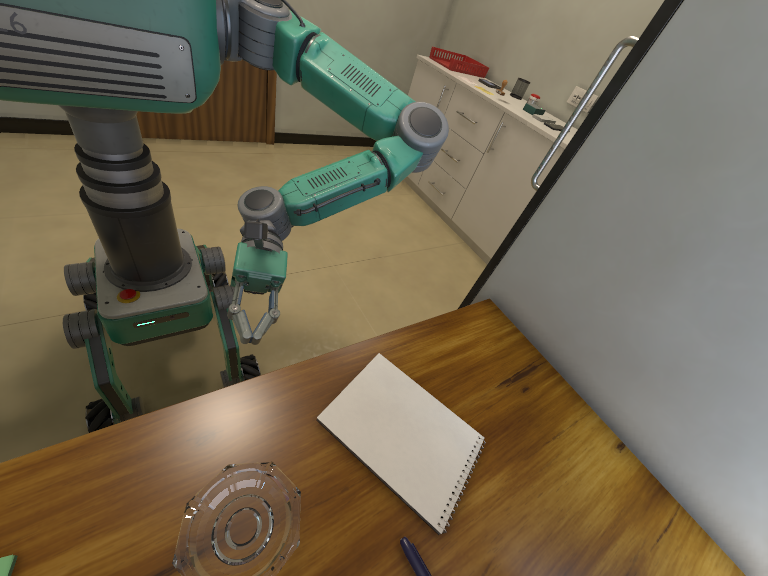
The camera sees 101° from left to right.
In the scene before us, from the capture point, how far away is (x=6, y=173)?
4.896 feet

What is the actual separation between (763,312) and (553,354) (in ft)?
0.79

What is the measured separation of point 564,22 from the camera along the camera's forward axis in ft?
5.91

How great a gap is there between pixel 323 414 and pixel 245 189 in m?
1.89

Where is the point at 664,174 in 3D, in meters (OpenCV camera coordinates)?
(0.318, -0.129, 0.361)

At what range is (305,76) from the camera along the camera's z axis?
612 mm

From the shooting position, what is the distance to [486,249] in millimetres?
2013

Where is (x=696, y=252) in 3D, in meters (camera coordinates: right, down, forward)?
(0.346, -0.039, 0.352)

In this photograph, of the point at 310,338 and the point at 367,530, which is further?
the point at 310,338

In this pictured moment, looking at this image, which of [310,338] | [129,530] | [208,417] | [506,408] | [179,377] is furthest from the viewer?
[310,338]

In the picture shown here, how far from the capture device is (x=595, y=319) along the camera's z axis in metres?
0.45

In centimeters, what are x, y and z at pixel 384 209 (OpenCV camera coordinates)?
(0.3, -54.3, 220.1)

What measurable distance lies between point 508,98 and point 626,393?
201.7cm

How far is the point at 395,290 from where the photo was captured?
1.67 m

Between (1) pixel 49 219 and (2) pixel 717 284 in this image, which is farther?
(1) pixel 49 219

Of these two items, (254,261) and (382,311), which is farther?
(382,311)

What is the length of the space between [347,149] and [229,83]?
3.195 feet

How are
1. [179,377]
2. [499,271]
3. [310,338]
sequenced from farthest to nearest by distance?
[310,338] → [179,377] → [499,271]

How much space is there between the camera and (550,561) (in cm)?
32.6

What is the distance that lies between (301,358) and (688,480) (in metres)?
1.11

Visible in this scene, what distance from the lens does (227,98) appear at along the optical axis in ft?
6.77

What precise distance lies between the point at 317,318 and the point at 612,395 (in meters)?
1.14

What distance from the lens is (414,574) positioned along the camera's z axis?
29.0 centimetres
